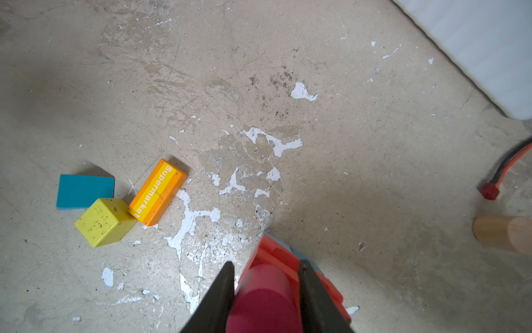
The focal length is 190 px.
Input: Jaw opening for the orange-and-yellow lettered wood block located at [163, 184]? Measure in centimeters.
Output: 3.0 centimeters
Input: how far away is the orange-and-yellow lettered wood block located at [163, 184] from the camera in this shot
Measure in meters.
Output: Approximately 0.189 meters.
